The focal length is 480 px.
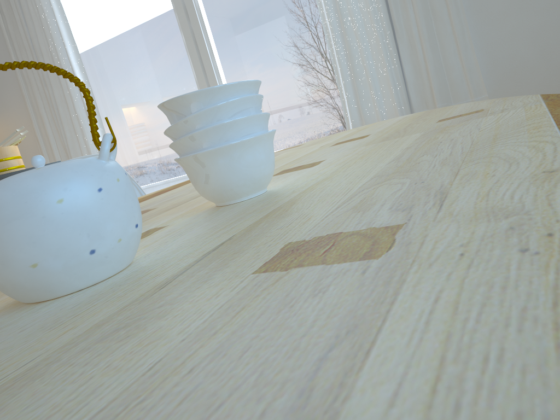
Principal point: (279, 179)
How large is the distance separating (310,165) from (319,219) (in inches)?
17.8

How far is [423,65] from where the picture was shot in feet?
8.42

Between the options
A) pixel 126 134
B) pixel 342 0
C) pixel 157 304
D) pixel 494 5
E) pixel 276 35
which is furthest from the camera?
pixel 126 134

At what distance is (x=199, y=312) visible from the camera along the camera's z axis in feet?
0.90

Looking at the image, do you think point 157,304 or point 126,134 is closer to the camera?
point 157,304

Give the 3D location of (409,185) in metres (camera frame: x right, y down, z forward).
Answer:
(0.12, 0.01, 0.45)

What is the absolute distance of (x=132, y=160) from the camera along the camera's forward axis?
3.85 m

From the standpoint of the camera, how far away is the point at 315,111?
3.09 metres

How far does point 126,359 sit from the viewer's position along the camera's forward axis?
237mm

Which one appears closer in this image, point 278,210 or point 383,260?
point 383,260

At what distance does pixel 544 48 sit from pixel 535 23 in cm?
13

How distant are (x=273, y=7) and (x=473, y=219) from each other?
2.97m

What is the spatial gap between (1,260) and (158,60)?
3335mm

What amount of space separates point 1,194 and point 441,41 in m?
2.50

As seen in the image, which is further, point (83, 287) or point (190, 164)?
point (190, 164)

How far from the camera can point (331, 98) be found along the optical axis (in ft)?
9.91

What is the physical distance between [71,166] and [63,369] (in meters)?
0.20

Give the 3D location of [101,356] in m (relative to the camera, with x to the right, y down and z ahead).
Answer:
(-0.09, 0.09, 0.25)

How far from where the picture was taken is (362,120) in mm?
2794

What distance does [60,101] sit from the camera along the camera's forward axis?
3778 mm

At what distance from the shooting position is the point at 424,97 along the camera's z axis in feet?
8.54

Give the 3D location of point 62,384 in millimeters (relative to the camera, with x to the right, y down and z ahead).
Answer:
(-103, 97, 230)

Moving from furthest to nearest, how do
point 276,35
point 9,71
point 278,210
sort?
point 9,71
point 276,35
point 278,210
